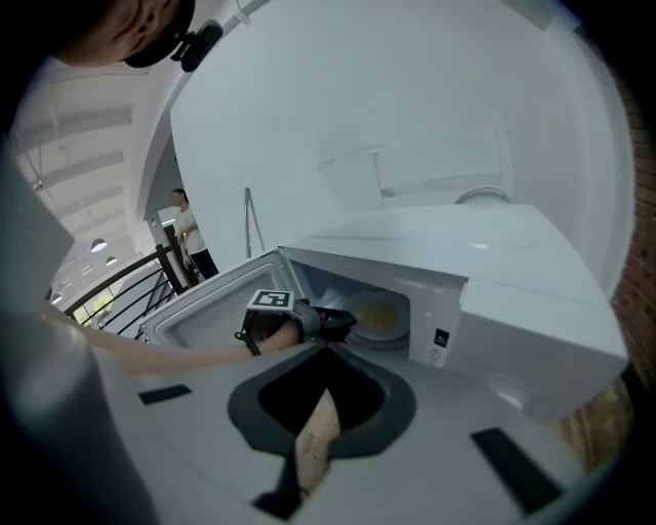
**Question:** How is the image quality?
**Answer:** The image is a little soft and has strong fisheye distortion with dark corners.

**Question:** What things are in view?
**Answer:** An open white microwave, a plate with something yellow on it, a hand-held device with a square marker, a dark railing, a brick wall and people are in view.

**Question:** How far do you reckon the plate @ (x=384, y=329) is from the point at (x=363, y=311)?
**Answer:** 7.7 cm

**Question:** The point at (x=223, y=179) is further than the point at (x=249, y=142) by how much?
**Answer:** 14.5 cm

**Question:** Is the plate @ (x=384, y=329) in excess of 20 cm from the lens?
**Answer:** yep

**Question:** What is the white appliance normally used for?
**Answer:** Heating food

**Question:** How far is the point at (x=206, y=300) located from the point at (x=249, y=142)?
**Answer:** 73.0 cm

